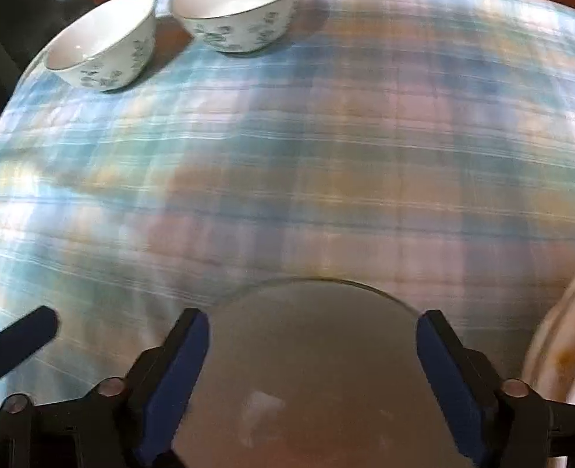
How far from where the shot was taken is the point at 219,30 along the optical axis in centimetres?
24.8

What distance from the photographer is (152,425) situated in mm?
72

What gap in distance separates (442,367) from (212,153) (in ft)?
0.723

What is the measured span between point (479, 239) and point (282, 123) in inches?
6.46

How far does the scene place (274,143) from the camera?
0.256 meters

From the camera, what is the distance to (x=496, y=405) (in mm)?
67

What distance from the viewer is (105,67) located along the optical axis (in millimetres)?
259

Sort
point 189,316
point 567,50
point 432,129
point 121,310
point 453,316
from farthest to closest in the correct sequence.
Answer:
point 567,50, point 432,129, point 121,310, point 453,316, point 189,316

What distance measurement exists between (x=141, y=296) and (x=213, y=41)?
20.7 centimetres

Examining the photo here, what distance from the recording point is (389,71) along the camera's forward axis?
0.904 ft

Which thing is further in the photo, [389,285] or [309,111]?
[309,111]

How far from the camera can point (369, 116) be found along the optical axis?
0.840 feet

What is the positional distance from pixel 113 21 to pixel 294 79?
8.53 inches

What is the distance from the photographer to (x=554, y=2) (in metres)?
0.287

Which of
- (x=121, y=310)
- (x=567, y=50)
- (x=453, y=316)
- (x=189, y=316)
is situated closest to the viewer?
(x=189, y=316)

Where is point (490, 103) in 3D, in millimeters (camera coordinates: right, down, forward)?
(166, -107, 248)

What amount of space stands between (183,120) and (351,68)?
5.88 inches

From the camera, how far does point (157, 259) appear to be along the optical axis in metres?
0.228

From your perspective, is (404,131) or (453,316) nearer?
(453,316)

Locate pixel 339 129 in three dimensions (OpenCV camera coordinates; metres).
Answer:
(0.037, -0.077, 0.255)

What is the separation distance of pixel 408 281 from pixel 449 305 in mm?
29

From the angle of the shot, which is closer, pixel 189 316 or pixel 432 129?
pixel 189 316

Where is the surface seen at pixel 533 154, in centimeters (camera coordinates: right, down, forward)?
(18.7, -6.0, 22.3)
